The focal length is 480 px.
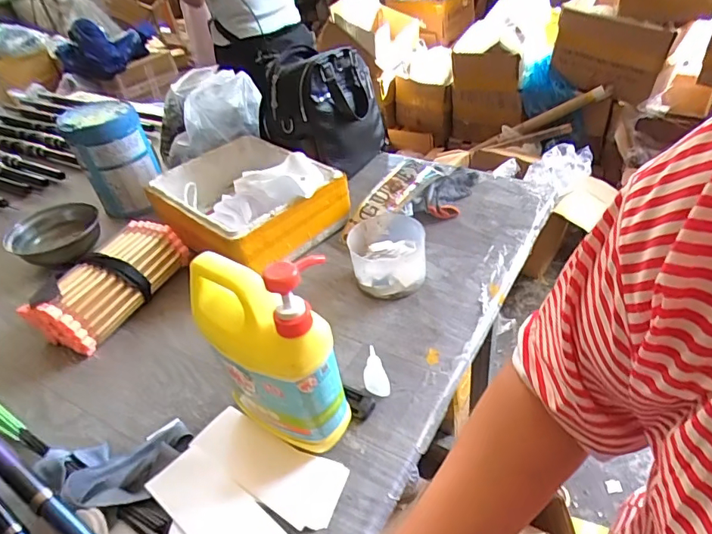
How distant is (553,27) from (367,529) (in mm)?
2664

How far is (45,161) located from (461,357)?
1.135 m

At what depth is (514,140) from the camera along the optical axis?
229.1 cm

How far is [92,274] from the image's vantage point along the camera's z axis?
0.741m

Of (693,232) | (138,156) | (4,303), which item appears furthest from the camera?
(138,156)

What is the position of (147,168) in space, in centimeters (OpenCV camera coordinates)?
(-40.0, -19.1, 98.2)

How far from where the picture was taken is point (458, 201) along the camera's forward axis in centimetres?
90.3

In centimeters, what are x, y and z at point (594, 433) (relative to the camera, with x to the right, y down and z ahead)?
(16.0, 11.1, 30.9)

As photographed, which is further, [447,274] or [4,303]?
[4,303]

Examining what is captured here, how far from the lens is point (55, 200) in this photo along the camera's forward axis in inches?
45.62

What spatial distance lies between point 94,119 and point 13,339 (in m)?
0.406

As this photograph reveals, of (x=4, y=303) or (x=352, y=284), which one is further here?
(x=4, y=303)

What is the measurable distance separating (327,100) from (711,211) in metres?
0.831

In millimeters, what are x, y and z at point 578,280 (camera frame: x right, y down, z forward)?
(134, 8, 279)

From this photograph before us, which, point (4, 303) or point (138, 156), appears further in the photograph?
point (138, 156)

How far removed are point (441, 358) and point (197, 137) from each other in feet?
2.463

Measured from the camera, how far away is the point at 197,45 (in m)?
1.776

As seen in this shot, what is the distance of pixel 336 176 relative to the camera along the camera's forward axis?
835mm

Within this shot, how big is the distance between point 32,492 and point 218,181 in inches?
25.13

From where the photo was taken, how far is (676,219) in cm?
20.3

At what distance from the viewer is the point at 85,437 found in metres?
0.612

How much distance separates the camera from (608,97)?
2.036 meters

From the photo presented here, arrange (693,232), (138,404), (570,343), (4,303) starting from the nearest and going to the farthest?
(693,232)
(570,343)
(138,404)
(4,303)
